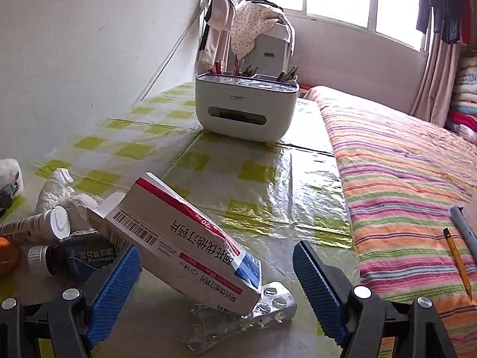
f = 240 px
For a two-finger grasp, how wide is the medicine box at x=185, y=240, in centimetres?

~5.8 cm

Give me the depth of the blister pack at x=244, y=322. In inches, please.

~6.3 in

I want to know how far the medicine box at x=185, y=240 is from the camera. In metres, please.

~0.172 m

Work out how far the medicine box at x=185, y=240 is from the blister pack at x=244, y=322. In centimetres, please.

~7.9 cm

